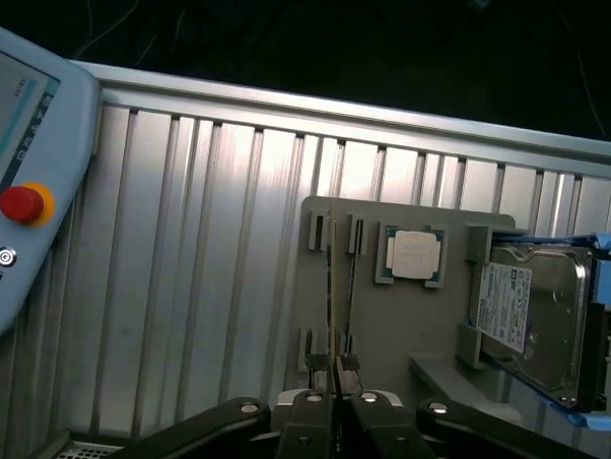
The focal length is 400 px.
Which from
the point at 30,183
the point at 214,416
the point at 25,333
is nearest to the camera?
the point at 214,416

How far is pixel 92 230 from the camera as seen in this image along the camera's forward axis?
1.232 feet

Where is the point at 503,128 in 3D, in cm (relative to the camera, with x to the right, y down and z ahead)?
(19.5, -9.9, 39.2)

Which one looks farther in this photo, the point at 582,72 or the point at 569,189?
the point at 582,72

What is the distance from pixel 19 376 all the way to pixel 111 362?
0.287ft

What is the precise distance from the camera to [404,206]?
15.03 inches

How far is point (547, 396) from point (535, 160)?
0.764ft

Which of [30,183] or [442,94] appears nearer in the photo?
[30,183]

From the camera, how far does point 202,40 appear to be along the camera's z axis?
1.20 meters

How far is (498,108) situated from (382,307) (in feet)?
3.56

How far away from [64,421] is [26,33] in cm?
131.0

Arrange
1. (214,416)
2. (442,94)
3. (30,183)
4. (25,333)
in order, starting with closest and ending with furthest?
(214,416) < (30,183) < (25,333) < (442,94)

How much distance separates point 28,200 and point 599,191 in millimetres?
523

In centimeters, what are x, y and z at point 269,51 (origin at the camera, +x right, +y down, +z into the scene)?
(-10.6, -52.5, 118.7)

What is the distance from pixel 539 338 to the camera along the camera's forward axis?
0.27 meters

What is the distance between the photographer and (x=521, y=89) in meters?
1.23

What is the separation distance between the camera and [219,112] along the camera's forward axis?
0.38 meters

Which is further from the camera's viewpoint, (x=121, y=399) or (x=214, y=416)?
(x=121, y=399)

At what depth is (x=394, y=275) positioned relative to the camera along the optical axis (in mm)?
367

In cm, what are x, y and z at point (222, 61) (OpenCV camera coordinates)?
(-24.5, -49.8, 119.1)

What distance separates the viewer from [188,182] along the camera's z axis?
1.254 ft

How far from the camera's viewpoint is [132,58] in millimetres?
1219

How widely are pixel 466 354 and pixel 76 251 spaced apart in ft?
1.24
